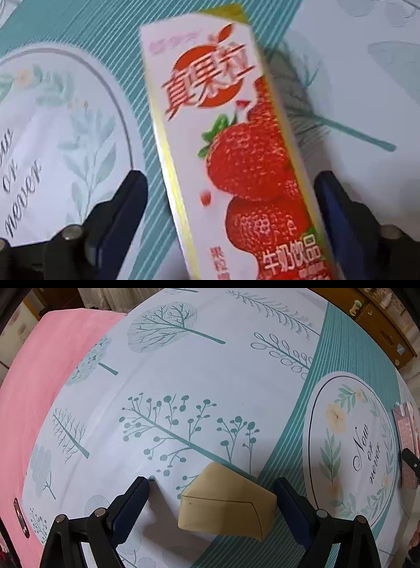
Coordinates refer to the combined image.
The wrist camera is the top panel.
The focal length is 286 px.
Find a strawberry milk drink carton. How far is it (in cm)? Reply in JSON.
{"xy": [234, 161], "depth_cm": 10.0}
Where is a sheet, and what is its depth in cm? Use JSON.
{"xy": [393, 76], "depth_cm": 15.6}
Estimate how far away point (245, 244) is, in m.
0.087
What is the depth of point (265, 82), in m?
0.114
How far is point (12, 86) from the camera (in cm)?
16.6
